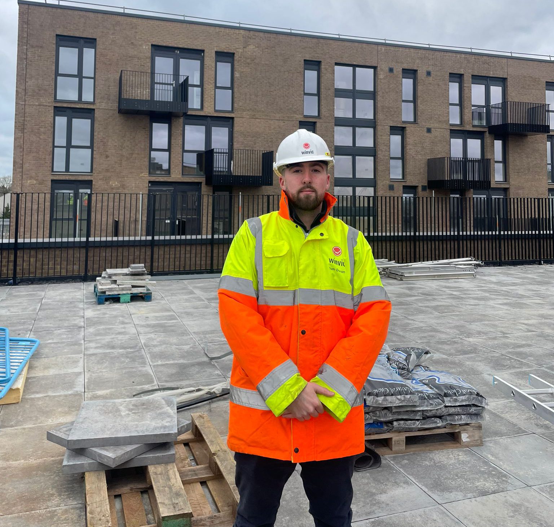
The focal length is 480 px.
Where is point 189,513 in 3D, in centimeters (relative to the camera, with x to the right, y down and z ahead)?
(-49, 139, 268)

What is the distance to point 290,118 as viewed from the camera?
23.4m

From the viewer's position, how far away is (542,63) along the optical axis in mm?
27141

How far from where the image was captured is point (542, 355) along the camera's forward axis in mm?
6527

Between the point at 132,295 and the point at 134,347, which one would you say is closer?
the point at 134,347

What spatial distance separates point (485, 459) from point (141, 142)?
2075cm

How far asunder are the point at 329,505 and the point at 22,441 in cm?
295

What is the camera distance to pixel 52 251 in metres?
14.4

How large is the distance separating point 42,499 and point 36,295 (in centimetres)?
948

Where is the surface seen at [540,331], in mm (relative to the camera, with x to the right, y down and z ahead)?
(4350, 1121, 7938)

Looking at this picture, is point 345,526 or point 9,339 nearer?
point 345,526

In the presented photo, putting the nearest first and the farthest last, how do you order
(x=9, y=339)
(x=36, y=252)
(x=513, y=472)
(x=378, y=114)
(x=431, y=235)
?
1. (x=513, y=472)
2. (x=9, y=339)
3. (x=36, y=252)
4. (x=431, y=235)
5. (x=378, y=114)

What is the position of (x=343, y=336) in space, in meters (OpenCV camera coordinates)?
(0.32, 0.35, 2.32)

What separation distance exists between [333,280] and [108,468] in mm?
2053

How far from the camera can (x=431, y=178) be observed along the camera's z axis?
2522 cm

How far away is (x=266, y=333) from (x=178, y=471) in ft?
5.74

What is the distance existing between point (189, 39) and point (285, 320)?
23.0 m

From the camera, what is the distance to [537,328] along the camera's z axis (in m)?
8.19

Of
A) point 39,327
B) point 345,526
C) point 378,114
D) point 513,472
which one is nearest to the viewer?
point 345,526

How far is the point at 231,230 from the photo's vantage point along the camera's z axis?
18.2m

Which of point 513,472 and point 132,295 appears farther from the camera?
point 132,295

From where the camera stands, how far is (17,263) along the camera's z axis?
14.2 metres

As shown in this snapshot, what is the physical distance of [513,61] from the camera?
26719 millimetres
